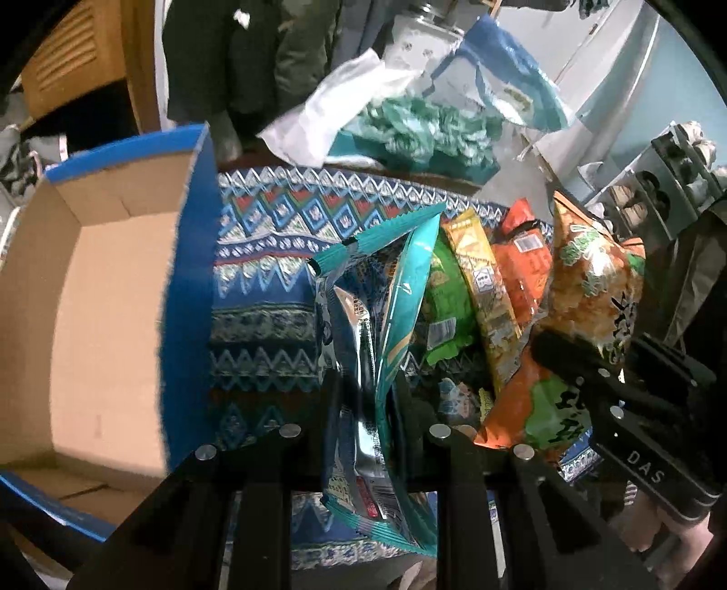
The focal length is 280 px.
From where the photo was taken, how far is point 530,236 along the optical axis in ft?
0.94

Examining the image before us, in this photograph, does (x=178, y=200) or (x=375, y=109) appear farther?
(x=375, y=109)

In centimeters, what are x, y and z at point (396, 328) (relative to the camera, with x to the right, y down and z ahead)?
(1.2, 0.8, 9.3)

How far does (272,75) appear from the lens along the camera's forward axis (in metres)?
0.33

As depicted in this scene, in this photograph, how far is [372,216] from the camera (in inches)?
12.02

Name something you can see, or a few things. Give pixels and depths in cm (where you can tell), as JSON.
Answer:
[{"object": "open cardboard box", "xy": [91, 290]}, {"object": "patterned tablecloth", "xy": [263, 290], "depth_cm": 23.2}, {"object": "yellow packet", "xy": [486, 290], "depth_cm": 25.7}, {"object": "white plastic bag", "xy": [336, 113], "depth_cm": 35.9}, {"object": "green packet", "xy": [448, 309], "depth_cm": 25.2}]

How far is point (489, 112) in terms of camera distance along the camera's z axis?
1.127 ft

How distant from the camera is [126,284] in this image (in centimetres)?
21.3

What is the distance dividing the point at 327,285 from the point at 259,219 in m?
0.19

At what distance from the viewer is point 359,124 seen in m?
0.36

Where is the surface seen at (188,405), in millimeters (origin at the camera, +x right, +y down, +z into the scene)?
(-107, 62, 141)

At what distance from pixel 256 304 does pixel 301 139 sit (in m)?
0.30

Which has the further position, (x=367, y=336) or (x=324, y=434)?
(x=367, y=336)

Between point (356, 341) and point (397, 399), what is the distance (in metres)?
0.03

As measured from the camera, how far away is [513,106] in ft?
1.06

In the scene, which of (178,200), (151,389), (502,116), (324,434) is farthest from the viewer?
(502,116)

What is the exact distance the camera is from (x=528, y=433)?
132 mm

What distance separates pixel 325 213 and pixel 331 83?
256 mm
